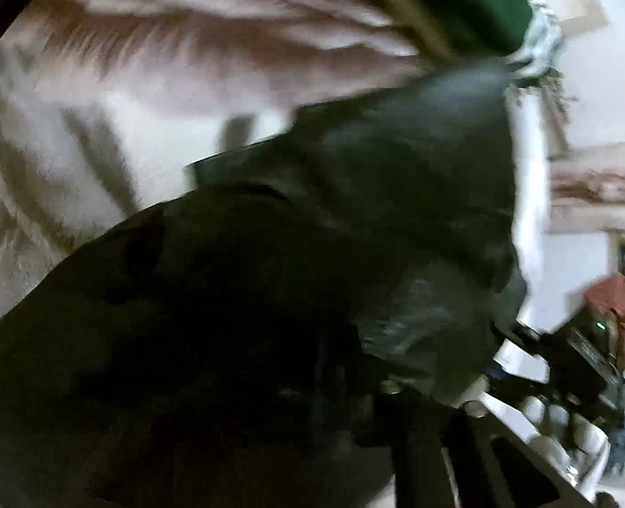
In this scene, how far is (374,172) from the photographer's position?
0.162 m

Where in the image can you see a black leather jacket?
(329, 243)

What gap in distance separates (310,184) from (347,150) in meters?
0.034

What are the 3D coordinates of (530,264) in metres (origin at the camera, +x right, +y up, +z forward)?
(0.544, -0.023, 0.537)

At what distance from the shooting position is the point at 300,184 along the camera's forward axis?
0.492ft

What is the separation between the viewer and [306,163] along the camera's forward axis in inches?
6.03

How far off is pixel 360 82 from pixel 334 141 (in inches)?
3.88

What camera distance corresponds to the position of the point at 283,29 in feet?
0.561

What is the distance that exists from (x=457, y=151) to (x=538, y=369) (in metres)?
1.300

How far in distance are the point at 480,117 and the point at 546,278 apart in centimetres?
136.5

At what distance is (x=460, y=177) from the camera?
0.183 metres

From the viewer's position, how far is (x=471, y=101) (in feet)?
0.601

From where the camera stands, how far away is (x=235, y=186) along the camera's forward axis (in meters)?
0.144

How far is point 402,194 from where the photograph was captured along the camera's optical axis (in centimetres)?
16.5

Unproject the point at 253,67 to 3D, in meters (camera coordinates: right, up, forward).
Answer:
(-0.045, 0.137, 0.167)
